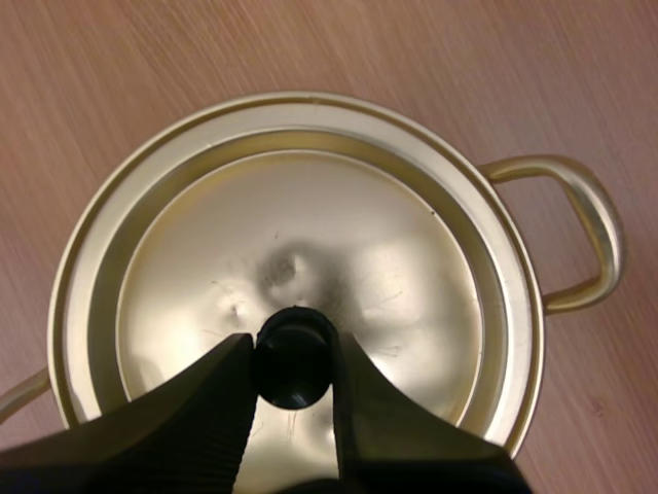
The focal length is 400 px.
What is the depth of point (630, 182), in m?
0.204
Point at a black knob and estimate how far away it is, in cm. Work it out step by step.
Location: (293, 364)
Opposite edges: (290, 410), (297, 306)
Span in the image = √((297 − 290)² + (410 − 306)²) = 104 px
Physical span ≈ 3.1 cm
Depth = focal length × physical span / span in the image = 400 × 3.1 / 104 = 11.9 cm
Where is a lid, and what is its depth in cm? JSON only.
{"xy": [309, 248], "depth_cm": 14.6}
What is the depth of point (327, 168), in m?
0.143
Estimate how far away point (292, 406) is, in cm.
11.8
